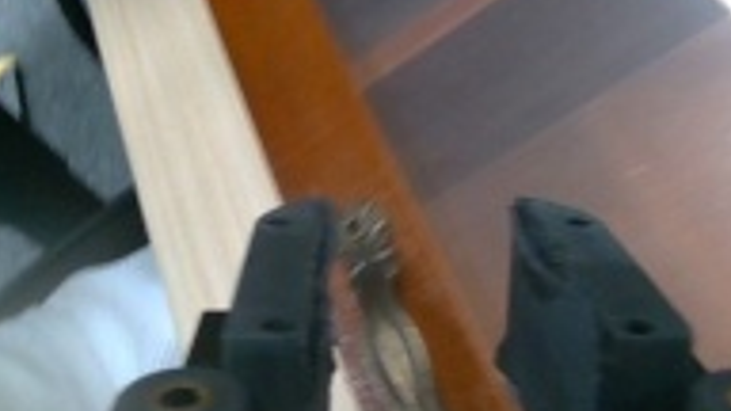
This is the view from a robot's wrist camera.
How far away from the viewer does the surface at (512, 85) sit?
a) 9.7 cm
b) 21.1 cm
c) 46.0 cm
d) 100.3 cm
b) 21.1 cm
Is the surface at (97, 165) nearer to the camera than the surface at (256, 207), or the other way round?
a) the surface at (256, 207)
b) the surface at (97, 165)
a) the surface at (256, 207)
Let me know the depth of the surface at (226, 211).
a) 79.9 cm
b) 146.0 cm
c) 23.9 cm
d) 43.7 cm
c) 23.9 cm
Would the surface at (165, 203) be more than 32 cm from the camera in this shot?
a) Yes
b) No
b) No
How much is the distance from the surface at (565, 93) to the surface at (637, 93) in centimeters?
1.7 cm
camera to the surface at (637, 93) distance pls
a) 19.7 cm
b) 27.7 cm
a) 19.7 cm
